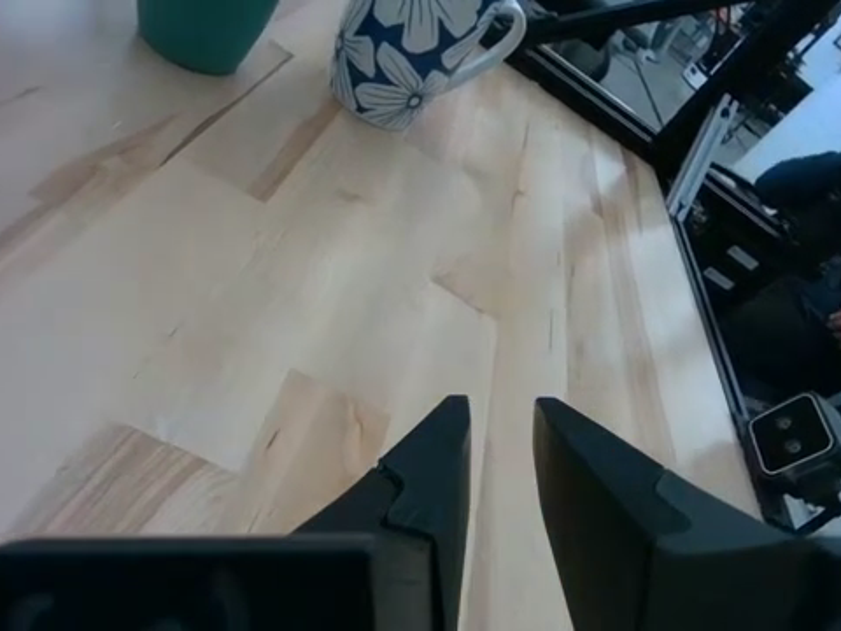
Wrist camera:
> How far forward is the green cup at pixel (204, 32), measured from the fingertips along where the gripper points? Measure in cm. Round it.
roughly 22 centimeters
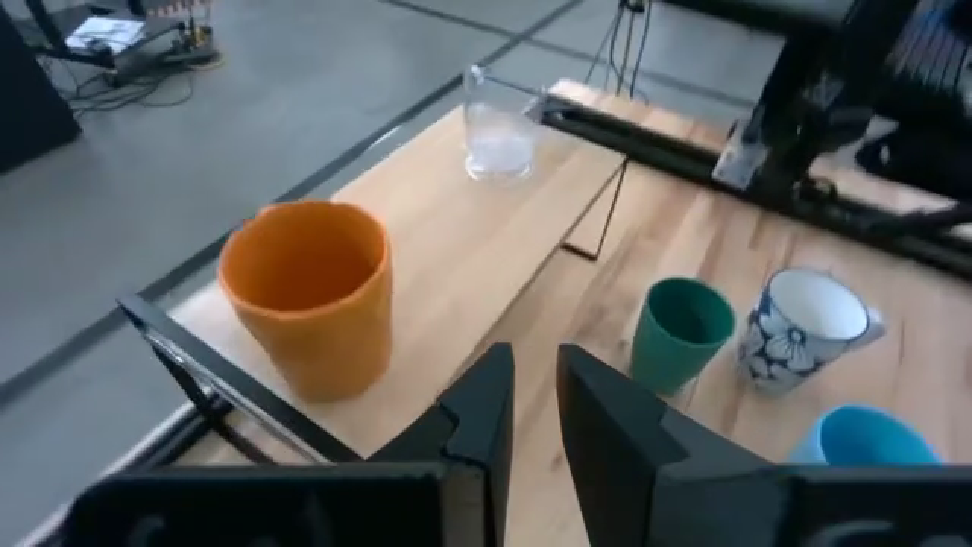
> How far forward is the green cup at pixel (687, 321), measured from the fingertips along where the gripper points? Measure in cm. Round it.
roughly 34 centimeters
